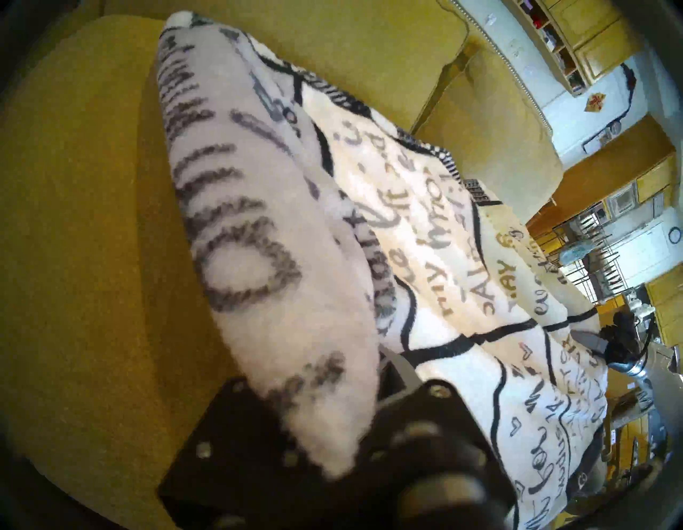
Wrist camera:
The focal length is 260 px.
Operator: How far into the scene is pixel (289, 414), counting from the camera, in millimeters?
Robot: 66
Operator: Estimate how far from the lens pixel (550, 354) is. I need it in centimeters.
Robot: 30.2
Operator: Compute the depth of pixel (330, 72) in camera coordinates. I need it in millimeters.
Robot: 388
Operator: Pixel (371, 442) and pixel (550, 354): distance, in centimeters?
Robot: 36.7
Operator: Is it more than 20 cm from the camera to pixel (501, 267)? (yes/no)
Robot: yes
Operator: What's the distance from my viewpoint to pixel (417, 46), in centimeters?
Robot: 40.8
